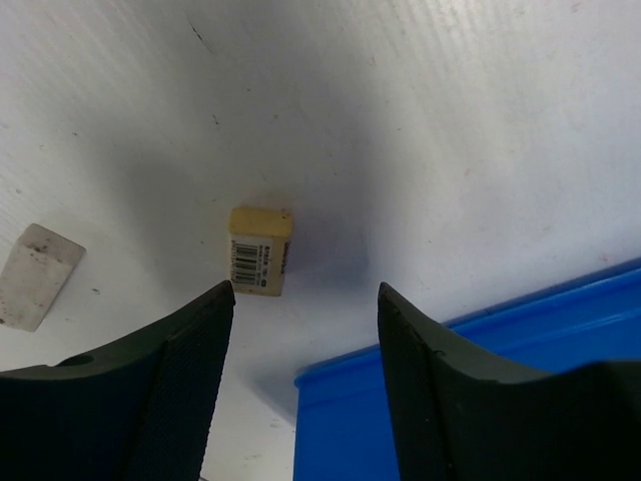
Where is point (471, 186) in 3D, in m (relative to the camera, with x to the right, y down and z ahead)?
(0.053, -0.021, 0.137)

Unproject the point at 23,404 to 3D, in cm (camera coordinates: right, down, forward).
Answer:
(-3.6, 1.9, 4.7)

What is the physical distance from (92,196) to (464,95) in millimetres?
130

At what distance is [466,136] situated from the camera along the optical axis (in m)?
0.12

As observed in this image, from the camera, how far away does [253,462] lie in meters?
0.29

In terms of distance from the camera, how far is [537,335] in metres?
0.16

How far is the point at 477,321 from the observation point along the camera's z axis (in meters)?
0.18

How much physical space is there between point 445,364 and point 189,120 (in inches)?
3.97

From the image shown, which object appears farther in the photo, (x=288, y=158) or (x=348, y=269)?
(x=348, y=269)

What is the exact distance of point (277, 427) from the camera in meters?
0.25

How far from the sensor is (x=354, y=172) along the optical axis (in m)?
0.13

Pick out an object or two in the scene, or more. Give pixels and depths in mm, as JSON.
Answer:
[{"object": "barcode label", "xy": [260, 251], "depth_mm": 139}, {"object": "beige eraser", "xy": [35, 276], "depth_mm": 149}]

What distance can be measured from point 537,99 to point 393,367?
0.09 metres

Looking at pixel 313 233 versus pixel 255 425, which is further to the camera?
pixel 255 425

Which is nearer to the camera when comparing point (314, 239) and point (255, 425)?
point (314, 239)

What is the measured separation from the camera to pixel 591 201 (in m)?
0.14

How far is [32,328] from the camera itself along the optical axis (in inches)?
6.68

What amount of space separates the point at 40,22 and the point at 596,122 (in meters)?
0.16
